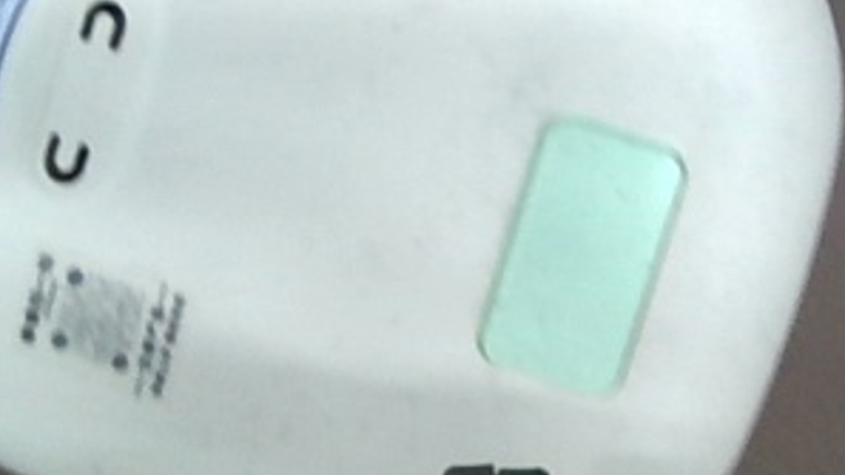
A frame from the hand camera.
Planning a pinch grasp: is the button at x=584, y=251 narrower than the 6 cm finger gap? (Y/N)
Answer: Y
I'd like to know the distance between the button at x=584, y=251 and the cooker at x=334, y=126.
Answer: 5.0 cm
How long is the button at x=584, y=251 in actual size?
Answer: 4.8 cm
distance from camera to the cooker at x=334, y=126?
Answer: 19.8 cm
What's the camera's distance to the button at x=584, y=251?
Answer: 19.6 cm
